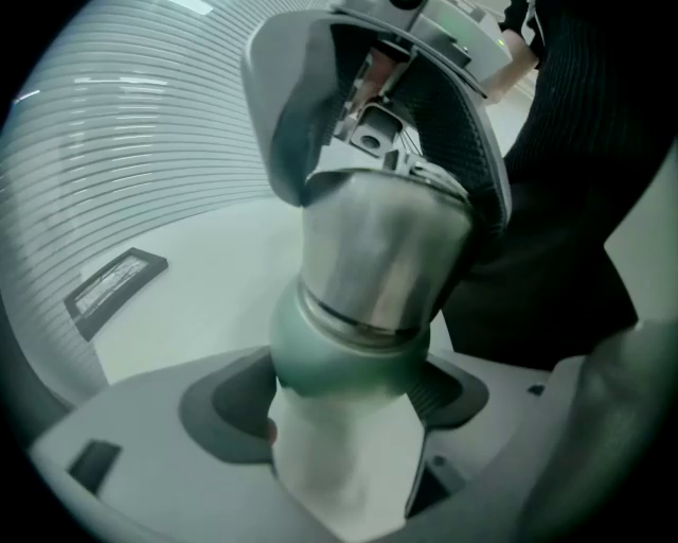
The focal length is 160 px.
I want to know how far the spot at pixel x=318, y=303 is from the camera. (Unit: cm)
Approx. 7.1 centimetres.
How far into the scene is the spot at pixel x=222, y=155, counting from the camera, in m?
Approx. 0.351 metres.
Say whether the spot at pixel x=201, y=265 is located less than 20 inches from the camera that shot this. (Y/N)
Y.
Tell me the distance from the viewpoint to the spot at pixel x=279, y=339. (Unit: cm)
Approx. 8.2 centimetres.
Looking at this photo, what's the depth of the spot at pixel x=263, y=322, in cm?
Approx. 15.1 centimetres.
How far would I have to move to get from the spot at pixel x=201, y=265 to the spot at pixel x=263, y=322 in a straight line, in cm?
Approx. 14.6 centimetres.
